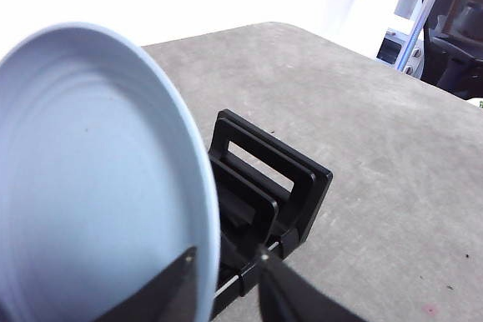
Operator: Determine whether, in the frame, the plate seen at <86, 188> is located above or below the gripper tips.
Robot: above
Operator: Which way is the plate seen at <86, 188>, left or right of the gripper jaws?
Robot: left
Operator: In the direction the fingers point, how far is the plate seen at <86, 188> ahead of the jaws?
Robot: ~7.7 centimeters
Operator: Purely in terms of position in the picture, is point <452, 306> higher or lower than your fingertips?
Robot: lower
